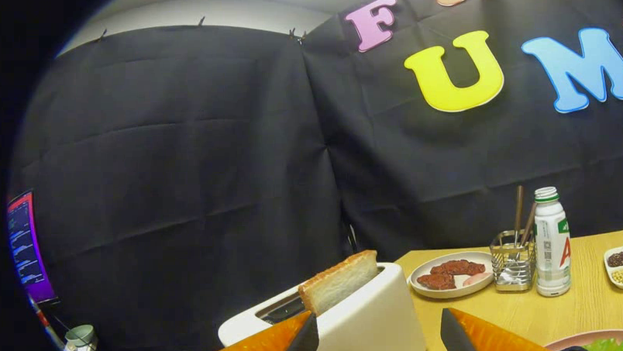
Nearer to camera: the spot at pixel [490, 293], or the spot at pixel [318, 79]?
the spot at pixel [490, 293]
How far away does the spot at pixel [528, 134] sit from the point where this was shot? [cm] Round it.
Somewhere near 46 cm.
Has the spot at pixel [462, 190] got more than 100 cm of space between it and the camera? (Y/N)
N.
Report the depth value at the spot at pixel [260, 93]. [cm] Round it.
86 cm.
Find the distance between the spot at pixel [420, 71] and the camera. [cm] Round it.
The spot at pixel [420, 71] sits about 68 cm away.
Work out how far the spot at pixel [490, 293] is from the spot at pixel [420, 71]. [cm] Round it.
The distance is about 73 cm.
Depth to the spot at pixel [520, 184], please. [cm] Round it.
48 cm.
